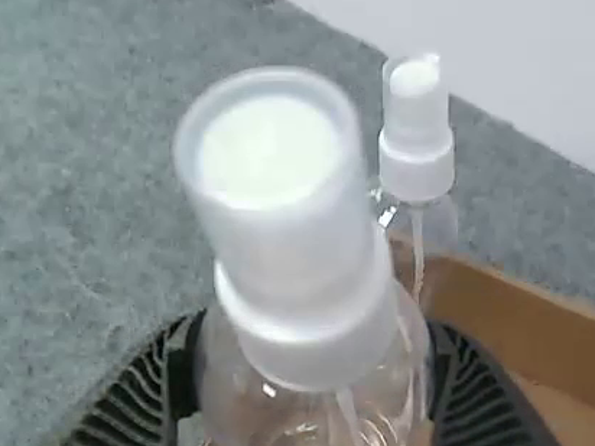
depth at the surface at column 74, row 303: 11.4 inches
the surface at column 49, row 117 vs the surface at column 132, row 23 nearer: the surface at column 49, row 117
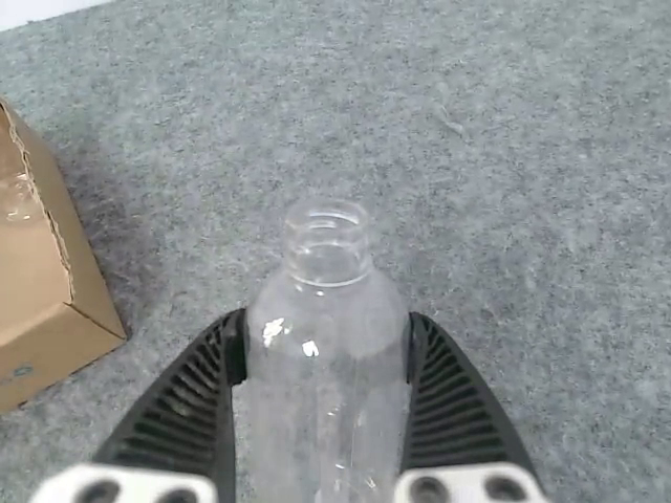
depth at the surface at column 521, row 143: 11.6 inches
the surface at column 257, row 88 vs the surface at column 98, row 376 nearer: the surface at column 98, row 376
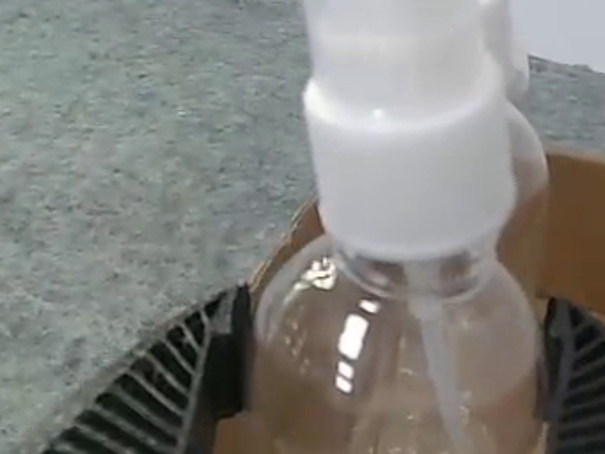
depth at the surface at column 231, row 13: 17.5 inches
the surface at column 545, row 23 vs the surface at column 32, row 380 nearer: the surface at column 32, row 380
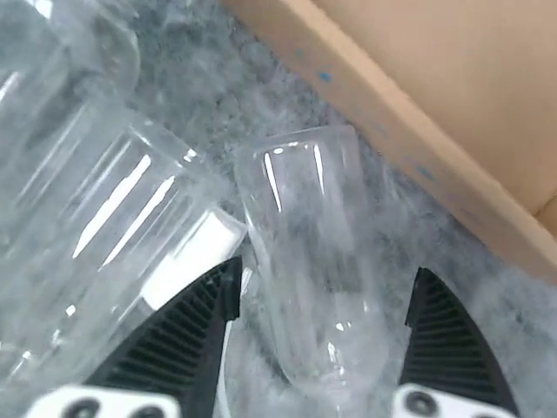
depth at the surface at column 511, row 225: 4.7 inches
